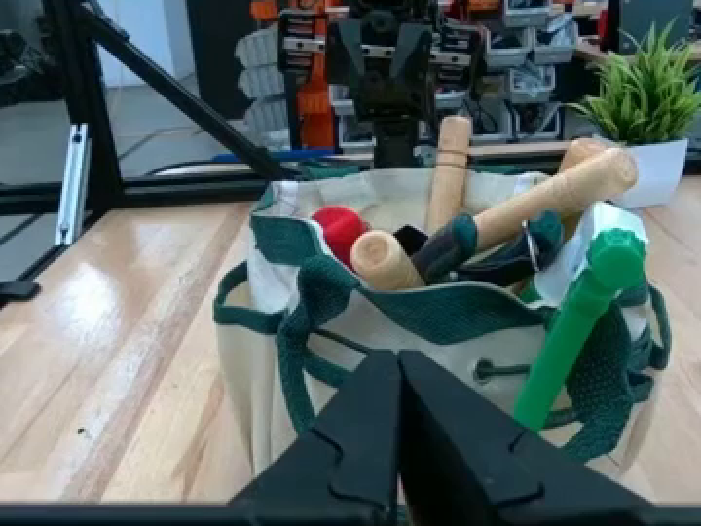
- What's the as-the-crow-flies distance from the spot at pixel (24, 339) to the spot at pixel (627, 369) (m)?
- 0.454 m
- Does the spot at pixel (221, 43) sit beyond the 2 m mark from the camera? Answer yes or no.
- yes
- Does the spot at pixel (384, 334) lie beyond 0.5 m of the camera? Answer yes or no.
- no
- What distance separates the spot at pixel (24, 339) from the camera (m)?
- 0.491 m
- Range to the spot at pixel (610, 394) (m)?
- 0.192 m
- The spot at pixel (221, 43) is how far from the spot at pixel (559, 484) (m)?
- 4.648 m
